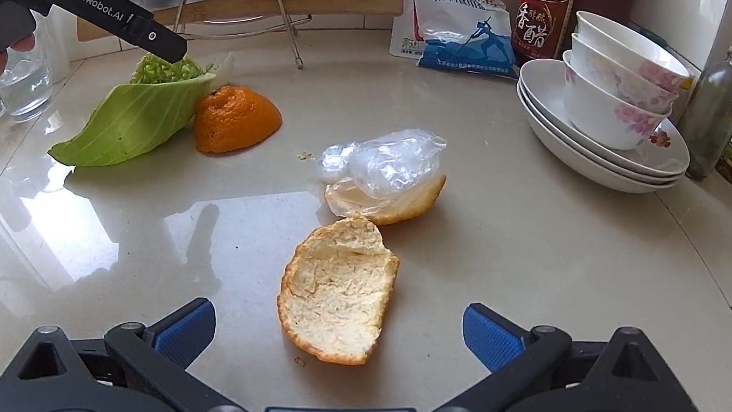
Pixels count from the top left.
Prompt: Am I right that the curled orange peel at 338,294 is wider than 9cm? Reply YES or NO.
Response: NO

